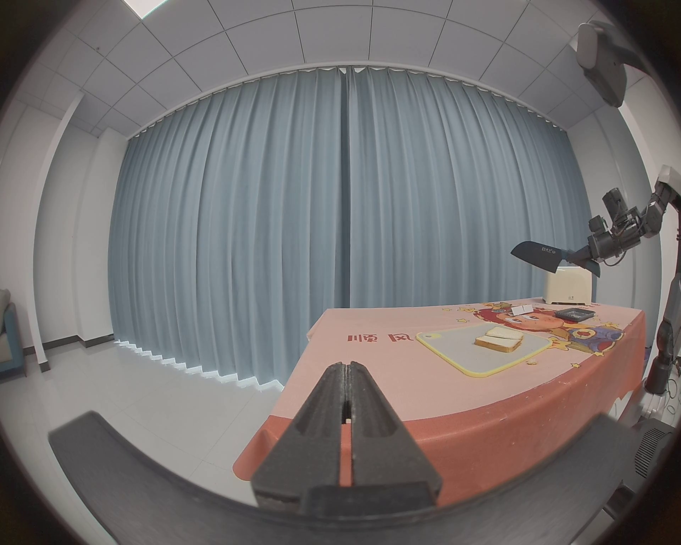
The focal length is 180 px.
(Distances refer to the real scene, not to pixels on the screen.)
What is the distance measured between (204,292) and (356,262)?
109.3 centimetres

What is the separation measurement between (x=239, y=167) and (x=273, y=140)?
0.999 ft

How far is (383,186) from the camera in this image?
3.481ft

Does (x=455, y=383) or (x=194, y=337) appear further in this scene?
(x=194, y=337)

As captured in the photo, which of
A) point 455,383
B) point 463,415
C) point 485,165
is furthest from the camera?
point 485,165

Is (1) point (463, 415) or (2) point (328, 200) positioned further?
(2) point (328, 200)

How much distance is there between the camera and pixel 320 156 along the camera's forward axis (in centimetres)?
109.5

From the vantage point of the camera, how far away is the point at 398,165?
3.467 feet

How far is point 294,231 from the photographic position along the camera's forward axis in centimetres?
107.5

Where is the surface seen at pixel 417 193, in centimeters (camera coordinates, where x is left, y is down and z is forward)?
(-48.6, -49.3, 106.4)

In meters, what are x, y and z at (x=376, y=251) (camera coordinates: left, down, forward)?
(-0.217, -0.122, 1.084)

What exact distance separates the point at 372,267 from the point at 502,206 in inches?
43.17

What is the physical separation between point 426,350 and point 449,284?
0.96m

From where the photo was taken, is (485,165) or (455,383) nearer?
(455,383)

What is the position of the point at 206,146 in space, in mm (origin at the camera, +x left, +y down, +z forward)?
(1061, -996, 1087)

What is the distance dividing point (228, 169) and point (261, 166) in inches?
10.76

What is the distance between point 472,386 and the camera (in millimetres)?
187

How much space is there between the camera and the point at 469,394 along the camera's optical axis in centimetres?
17.2

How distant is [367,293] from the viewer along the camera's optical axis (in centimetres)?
111.9

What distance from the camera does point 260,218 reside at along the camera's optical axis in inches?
43.07

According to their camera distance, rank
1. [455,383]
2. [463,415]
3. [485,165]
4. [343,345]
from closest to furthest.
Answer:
[463,415] → [455,383] → [343,345] → [485,165]

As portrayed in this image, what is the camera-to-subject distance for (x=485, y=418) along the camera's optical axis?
128 mm

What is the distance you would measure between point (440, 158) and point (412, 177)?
285 millimetres
